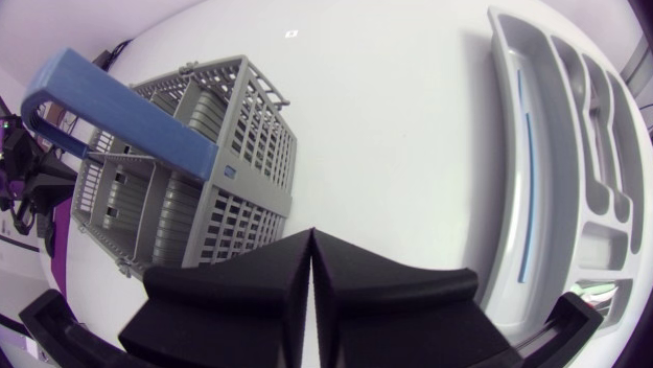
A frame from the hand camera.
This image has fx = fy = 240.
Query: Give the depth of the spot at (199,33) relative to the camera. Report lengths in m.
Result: Close to 0.372 metres.
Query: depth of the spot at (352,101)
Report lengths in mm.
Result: 237 millimetres from the camera.
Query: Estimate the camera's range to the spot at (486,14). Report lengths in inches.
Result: Around 9.4 inches.
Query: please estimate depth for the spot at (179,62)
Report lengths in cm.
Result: The camera is 35.3 centimetres from the spot at (179,62).
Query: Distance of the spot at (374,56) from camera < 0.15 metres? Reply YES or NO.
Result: NO
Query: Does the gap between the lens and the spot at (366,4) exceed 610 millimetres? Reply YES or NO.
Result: NO
